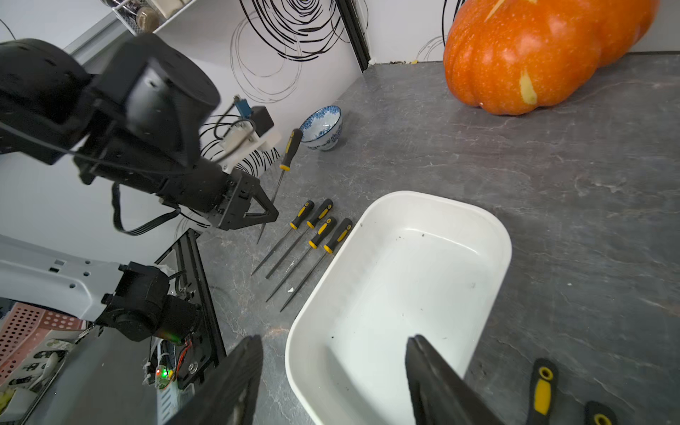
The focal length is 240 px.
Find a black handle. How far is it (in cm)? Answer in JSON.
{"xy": [308, 207], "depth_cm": 46.6}
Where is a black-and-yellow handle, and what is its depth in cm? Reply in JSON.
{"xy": [544, 374], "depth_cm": 20.1}
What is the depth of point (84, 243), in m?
0.561
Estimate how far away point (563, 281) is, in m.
0.235
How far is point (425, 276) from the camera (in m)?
0.294
